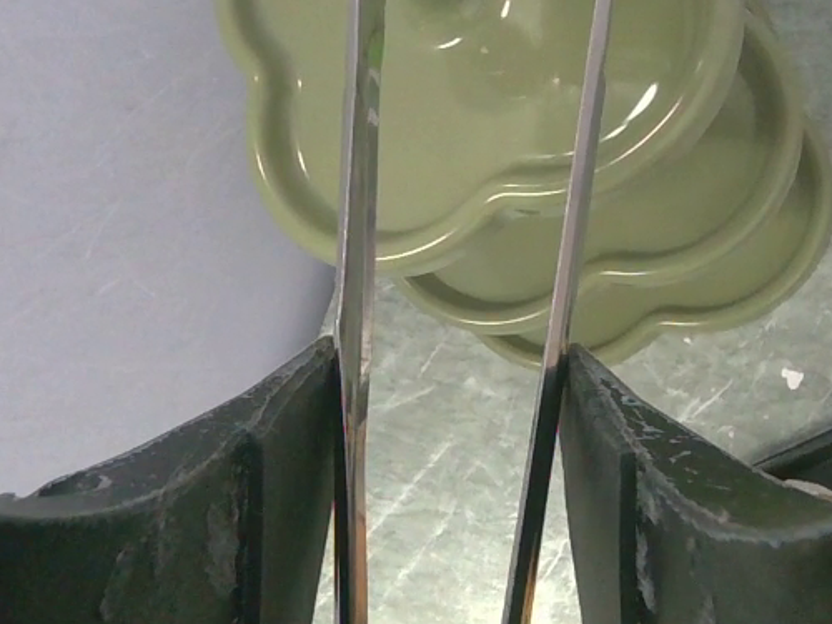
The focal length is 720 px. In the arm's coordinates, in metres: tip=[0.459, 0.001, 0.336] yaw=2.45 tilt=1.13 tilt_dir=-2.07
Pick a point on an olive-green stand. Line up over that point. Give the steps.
Olive-green stand: at (529, 110)
Going straight down, the gripper lands at: (668, 396)
Offset right in the image ≈ -0.007 m
Offset up in the image ≈ 0.084 m
Image right, in the arm's axes = (cos(yaw), sin(yaw)) = (cos(2.45), sin(2.45)) = (-0.770, 0.638)
Image up, in the arm's axes = (-sin(yaw), cos(yaw)) = (-0.638, -0.770)
Move = offset right × image right + offset up × image up = -0.007 × (-0.770, 0.638) + 0.084 × (-0.638, -0.770) = (-0.048, -0.069) m
Target = tip + move = (0.459, 0.001) + (-0.048, -0.069) = (0.411, -0.068) m
Distance to move = √((-0.048)² + (-0.069)²) = 0.084 m
Lined up to begin with (within 0.02 m)? 0.084 ≥ 0.02, so no
